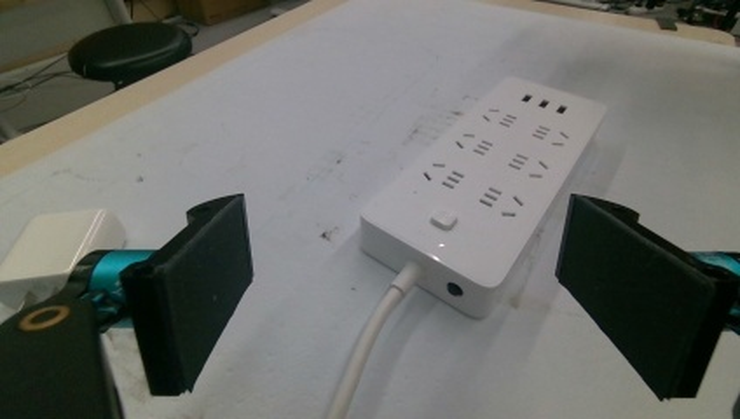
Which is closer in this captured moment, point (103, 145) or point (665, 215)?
point (665, 215)

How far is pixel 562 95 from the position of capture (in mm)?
306

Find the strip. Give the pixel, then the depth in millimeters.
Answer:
[487,187], 229 millimeters

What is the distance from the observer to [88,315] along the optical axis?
62 millimetres

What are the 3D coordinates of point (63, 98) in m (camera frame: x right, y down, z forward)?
(-1.373, -0.498, 1.683)

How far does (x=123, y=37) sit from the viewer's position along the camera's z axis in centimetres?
108.8

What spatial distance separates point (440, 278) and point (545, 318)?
0.201 feet

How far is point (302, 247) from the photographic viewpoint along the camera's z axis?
0.770 ft

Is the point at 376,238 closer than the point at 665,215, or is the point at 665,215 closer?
the point at 376,238

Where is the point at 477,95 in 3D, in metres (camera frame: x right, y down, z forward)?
(0.103, -0.111, 0.365)

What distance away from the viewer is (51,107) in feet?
5.340

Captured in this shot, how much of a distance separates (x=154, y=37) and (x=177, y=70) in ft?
2.743

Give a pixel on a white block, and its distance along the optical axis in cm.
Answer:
(56, 243), 20.3 cm

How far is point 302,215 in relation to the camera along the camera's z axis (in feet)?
0.833

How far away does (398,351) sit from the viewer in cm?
18.8

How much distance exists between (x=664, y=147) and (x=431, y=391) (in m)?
0.282

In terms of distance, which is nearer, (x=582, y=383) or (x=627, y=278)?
(x=627, y=278)

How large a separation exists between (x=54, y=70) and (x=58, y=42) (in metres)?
0.230

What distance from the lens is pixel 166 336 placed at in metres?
0.066
